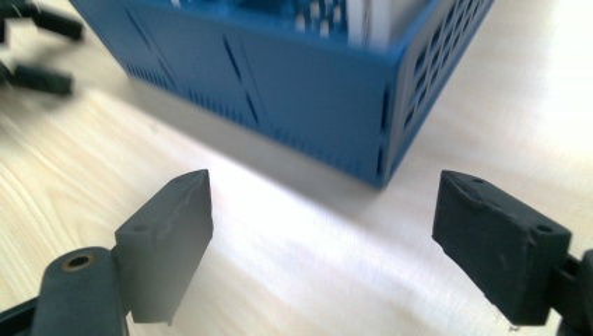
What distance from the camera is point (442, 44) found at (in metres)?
0.145

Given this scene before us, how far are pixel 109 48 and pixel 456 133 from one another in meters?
0.271

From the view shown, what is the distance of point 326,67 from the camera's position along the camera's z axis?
0.118m

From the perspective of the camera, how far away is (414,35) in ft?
0.338

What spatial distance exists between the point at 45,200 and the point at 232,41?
181 mm

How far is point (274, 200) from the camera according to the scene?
6.99 inches

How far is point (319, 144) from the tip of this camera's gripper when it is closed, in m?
0.060

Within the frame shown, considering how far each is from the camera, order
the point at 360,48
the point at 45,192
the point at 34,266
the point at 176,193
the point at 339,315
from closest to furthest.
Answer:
1. the point at 176,193
2. the point at 360,48
3. the point at 339,315
4. the point at 34,266
5. the point at 45,192

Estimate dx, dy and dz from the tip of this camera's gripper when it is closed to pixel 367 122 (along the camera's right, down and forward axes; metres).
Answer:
(0.022, -0.026, 0.018)

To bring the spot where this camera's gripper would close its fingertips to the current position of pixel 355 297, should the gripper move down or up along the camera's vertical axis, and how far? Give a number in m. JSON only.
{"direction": "down", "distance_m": 0.054}

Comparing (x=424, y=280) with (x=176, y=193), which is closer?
(x=176, y=193)

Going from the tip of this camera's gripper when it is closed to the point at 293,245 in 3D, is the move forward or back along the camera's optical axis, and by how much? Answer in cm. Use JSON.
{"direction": "forward", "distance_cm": 4.9}

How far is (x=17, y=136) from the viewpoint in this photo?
25.6 centimetres

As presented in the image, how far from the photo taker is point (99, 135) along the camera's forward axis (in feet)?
0.777

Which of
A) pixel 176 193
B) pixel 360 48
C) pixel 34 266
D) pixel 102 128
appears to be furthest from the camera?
pixel 102 128

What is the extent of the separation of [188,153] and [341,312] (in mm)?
141

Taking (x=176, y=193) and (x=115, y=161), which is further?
(x=115, y=161)

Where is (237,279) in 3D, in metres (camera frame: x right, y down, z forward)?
(-0.030, 0.058, 0.156)

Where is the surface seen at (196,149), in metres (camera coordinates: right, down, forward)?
(-0.069, -0.013, 0.211)

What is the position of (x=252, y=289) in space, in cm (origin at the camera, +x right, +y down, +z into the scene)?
(-2.2, 6.1, 15.2)

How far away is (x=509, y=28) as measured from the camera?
22.2 centimetres

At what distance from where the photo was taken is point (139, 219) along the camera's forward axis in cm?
6.9

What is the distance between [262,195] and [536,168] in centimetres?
15.1

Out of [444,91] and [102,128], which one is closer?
[444,91]

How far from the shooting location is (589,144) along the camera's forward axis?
16.3 centimetres

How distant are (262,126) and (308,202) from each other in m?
0.057

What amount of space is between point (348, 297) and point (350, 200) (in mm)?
50
